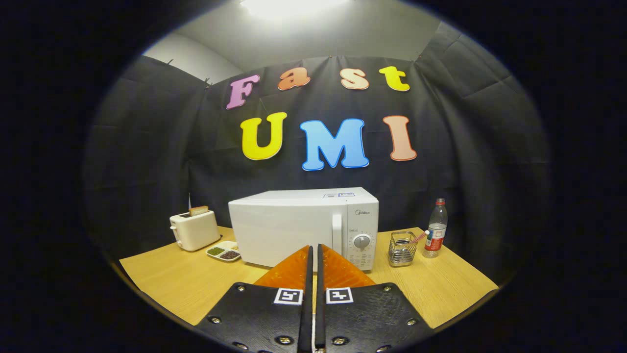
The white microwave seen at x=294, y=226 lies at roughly 14.2 inches from the camera.
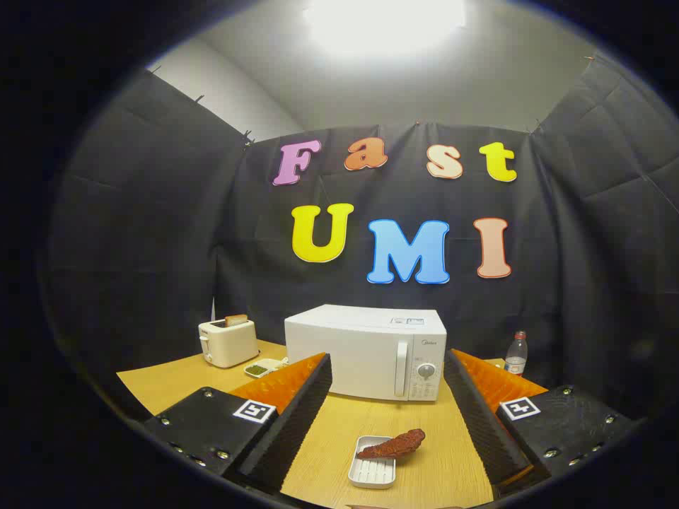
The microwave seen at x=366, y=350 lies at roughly 18.8 inches from the camera.
